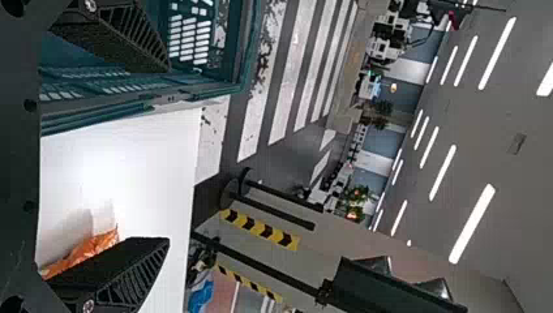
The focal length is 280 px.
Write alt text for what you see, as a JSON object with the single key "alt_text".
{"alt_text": "Sideways view past black gripper fingers of a white surface, a teal crate and a large indoor space with strip lights on the ceiling."}
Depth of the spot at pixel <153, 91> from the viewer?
0.30 meters
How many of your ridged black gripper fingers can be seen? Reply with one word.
Two
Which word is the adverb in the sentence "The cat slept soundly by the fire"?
Soundly
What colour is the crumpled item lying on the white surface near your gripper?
The crumpled item is orange.
